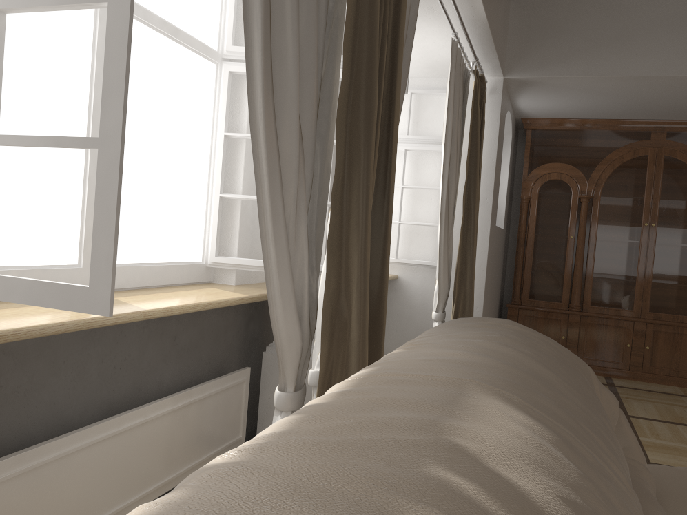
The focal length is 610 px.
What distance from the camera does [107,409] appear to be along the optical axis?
203 cm

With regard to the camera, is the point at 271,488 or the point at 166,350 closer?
the point at 271,488

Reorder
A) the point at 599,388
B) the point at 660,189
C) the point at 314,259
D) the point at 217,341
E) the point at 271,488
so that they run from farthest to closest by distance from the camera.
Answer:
the point at 660,189 > the point at 217,341 > the point at 314,259 > the point at 599,388 > the point at 271,488

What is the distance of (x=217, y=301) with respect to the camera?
7.10ft

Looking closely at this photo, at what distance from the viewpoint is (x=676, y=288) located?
17.6ft

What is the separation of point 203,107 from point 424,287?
96.1 inches

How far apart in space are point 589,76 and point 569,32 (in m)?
0.34

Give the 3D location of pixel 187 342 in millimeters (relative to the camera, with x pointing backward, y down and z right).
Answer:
(-2443, 341, -626)

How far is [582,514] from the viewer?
0.50m

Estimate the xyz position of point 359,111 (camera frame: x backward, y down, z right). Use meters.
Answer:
(-1.64, -0.39, 0.04)

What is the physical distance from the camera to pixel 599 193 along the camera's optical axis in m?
5.54

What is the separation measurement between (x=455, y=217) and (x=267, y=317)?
1967mm

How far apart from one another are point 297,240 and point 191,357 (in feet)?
3.72

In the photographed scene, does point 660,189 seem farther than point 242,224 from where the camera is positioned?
Yes

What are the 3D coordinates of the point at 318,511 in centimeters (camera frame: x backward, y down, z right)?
(-37, 15, -2)

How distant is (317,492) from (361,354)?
127cm

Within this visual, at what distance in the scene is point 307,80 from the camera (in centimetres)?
154

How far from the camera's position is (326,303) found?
165 cm

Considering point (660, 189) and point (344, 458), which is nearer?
point (344, 458)

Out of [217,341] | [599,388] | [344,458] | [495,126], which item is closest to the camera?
[344,458]

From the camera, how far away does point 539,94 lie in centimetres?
482

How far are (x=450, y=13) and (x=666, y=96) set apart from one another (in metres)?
2.27

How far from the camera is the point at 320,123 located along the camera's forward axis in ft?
5.75
